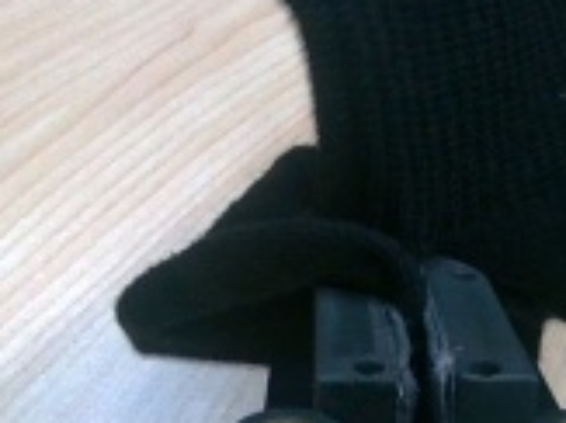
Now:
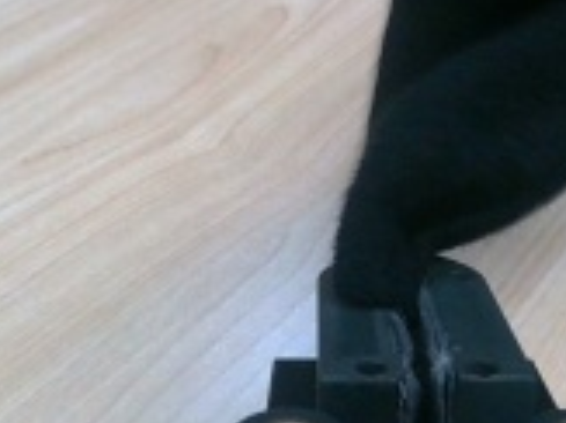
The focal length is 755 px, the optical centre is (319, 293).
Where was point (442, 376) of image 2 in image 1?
on the gripper
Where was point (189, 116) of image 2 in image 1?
out of view
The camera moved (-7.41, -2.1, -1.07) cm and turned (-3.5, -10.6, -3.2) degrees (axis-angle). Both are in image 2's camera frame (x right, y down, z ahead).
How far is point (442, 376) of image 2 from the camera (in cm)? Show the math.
Same point in image 1: it moves with the camera, so can't triangulate
Estimated depth ~ 8.1 cm
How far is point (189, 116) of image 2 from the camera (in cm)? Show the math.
Same point in image 1: out of view, so can't triangulate
Estimated depth ~ 28.6 cm
